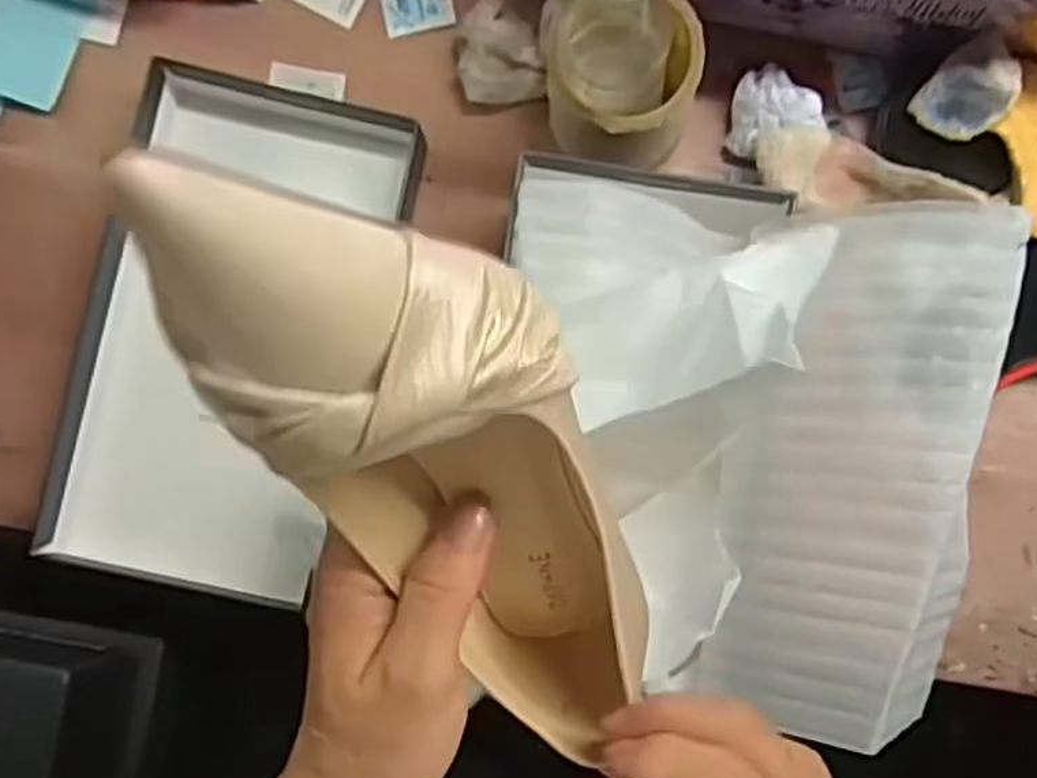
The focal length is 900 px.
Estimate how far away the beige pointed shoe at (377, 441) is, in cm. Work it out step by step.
Edges: (109, 162), (641, 698)
Real size across the line of sight ≈ 21.4 cm
Size in the image = √((641 - 109)² + (698 - 162)²) = 755 px
Depth = focal length × real size / size in the image = 900 × 21.4 / 755 = 25.5 cm
